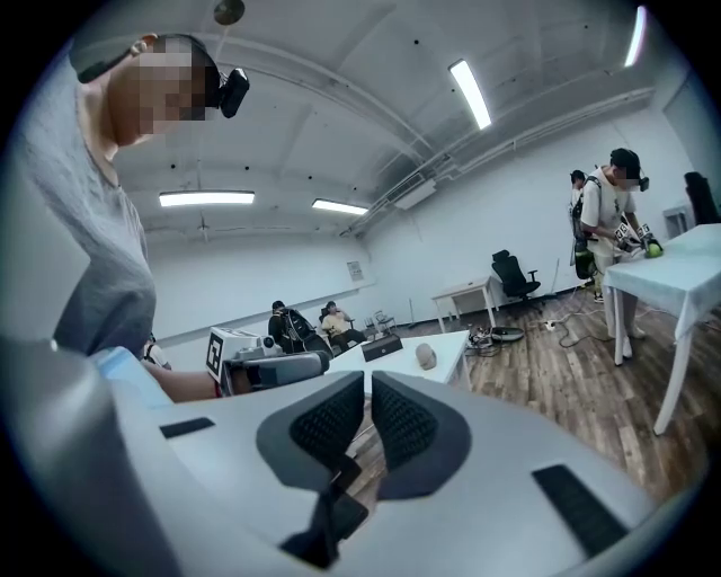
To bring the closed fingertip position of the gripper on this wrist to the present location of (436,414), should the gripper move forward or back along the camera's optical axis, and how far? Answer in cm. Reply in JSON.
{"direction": "back", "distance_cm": 4.8}

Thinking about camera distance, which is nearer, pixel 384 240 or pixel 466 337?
pixel 466 337

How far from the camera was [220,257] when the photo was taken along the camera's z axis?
2.65 meters

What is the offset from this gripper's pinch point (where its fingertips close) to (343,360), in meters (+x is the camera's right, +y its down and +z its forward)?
(-0.157, 0.490, 1.047)

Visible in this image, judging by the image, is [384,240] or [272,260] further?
[384,240]

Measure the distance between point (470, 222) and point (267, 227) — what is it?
431.1 centimetres

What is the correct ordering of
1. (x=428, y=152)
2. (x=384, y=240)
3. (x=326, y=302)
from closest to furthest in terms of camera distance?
(x=428, y=152) → (x=326, y=302) → (x=384, y=240)

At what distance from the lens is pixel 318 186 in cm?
302.6

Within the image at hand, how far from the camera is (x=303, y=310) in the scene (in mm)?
3590

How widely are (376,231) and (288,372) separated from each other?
5.22m

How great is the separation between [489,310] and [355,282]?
338.3 cm

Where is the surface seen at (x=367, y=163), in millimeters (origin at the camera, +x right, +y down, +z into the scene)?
(38, -2363, 2899)

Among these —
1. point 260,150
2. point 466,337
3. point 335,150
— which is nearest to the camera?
point 466,337

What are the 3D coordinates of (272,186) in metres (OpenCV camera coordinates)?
(-1.659, -1.741, 2.526)

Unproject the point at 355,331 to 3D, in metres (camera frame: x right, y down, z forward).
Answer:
(-0.207, 0.940, 3.297)

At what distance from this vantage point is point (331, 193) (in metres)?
3.36

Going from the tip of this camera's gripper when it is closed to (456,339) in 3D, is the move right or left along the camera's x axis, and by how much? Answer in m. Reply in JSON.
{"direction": "right", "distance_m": 0.507}

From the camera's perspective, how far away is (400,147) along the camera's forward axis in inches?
97.12

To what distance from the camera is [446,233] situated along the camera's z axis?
11.945 feet

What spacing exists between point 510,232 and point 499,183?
3.433 feet

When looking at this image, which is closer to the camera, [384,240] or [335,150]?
[335,150]

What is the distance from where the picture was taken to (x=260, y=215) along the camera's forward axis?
10.048 ft

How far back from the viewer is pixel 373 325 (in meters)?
4.65

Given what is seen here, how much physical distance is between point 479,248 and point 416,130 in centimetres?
263.0

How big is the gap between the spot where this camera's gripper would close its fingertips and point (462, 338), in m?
0.93

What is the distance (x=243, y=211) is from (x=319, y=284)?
7.494 feet

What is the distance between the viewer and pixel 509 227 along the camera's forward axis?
2.65 meters
